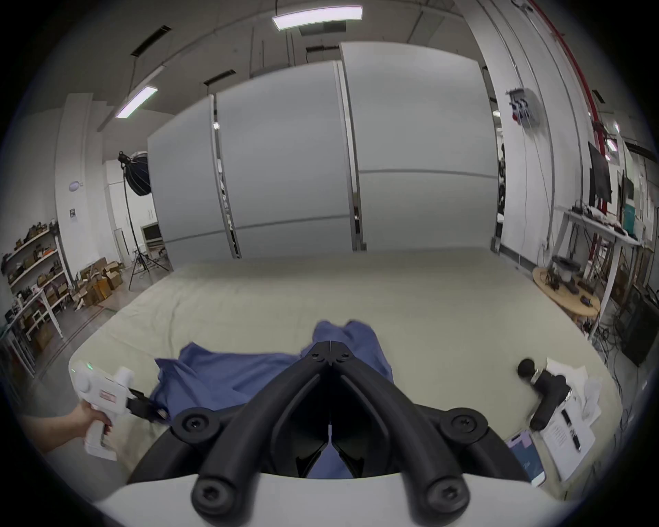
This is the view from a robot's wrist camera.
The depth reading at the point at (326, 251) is 1.483 m.
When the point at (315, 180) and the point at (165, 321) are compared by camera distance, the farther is the point at (315, 180).
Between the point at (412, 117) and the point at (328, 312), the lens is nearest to the point at (328, 312).
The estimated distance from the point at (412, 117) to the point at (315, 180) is 0.835 m.
